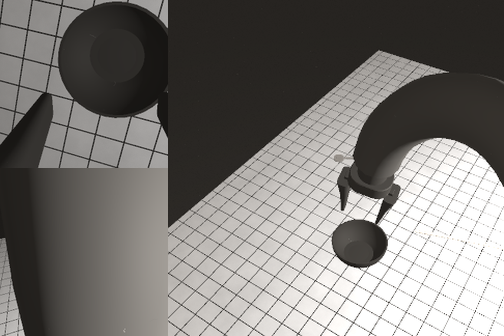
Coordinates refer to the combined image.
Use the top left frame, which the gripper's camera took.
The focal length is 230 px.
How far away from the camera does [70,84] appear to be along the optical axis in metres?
0.236

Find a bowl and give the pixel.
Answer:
(116, 59)

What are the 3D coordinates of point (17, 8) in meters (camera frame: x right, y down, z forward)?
(-0.079, -0.088, 0.262)

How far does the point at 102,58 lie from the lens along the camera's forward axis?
0.839ft

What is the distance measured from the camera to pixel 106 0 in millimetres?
241

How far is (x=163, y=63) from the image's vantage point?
0.226 metres

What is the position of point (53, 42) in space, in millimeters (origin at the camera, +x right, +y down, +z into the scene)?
(-36, -49, 265)

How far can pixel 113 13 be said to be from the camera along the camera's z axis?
22.4 centimetres

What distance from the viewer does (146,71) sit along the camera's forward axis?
24.6 cm

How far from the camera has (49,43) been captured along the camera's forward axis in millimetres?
267

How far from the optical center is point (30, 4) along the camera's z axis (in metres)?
0.258
